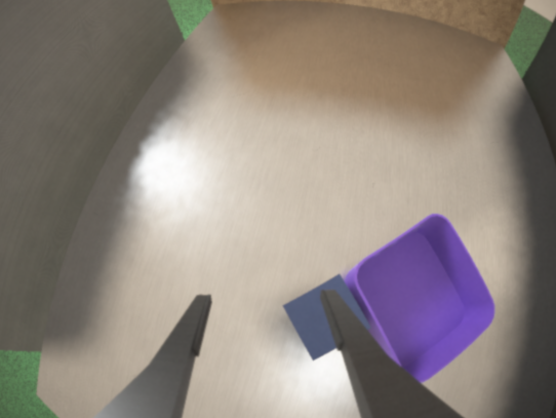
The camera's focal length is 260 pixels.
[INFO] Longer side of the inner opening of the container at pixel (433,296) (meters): 0.115
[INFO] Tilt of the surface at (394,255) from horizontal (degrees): 0
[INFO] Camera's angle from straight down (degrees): 23
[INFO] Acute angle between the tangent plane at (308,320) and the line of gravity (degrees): 90
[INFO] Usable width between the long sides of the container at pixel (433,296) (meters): 0.101
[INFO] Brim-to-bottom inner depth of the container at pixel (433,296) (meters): 0.051
